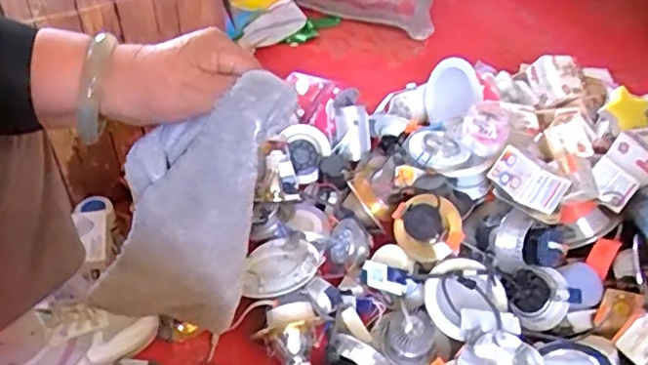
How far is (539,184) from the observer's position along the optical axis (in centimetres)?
73.3

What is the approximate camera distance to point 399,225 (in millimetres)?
842

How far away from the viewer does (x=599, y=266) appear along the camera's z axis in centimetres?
79.9

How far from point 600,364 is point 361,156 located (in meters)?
0.530

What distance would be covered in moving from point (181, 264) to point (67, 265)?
274 millimetres

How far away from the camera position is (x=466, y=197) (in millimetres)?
858

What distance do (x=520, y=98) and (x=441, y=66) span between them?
6.19 inches

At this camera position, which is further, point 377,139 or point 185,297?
point 377,139

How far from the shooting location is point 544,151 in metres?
0.837

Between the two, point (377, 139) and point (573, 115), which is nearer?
point (573, 115)

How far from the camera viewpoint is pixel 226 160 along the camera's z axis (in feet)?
1.267

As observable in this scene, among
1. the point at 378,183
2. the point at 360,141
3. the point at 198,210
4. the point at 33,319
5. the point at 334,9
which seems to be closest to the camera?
the point at 198,210

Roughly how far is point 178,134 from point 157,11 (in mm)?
456

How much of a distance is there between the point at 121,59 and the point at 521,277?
0.577 meters

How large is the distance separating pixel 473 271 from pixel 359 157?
0.329 metres

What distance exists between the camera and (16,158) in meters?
0.484

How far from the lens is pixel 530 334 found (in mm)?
733

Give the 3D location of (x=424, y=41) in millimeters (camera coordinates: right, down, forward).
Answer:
(248, -349, 1480)

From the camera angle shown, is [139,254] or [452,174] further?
[452,174]

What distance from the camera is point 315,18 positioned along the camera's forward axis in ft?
5.153

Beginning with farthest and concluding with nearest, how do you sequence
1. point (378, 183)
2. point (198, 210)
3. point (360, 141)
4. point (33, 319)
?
point (360, 141) → point (378, 183) → point (33, 319) → point (198, 210)

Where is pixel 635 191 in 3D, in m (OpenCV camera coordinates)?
(0.430, 0.013, 0.825)

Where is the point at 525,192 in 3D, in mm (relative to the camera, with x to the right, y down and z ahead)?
(252, 13, 747)
